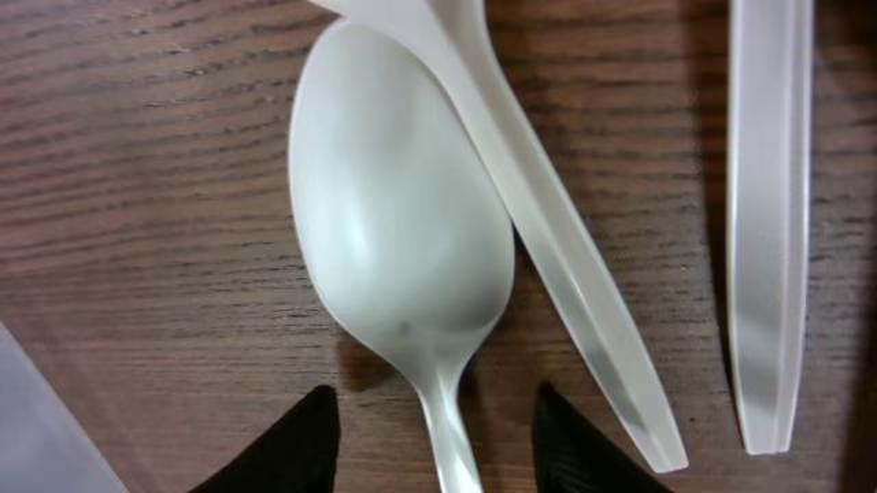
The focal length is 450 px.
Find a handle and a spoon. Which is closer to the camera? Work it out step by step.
Handle: pixel (452, 449), depth ≈ 10.3 cm
Spoon: pixel (403, 225), depth ≈ 7.0 cm
Comparison: 7.0 < 10.3
Closer to the camera: spoon
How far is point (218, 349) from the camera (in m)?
0.100
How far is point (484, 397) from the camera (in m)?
0.096
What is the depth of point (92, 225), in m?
0.087
